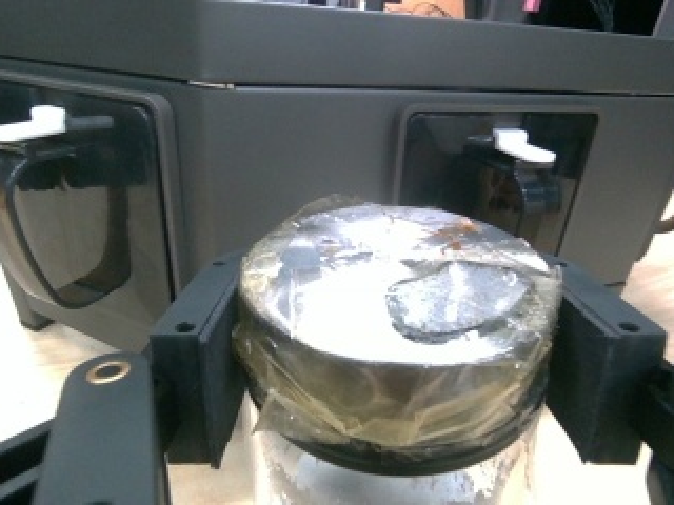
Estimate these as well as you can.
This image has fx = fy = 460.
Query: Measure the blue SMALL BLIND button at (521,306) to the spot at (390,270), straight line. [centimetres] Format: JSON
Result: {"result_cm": null}
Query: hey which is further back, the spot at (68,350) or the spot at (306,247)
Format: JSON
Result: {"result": "spot at (68,350)"}
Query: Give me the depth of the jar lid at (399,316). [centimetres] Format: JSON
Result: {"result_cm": 7.1}
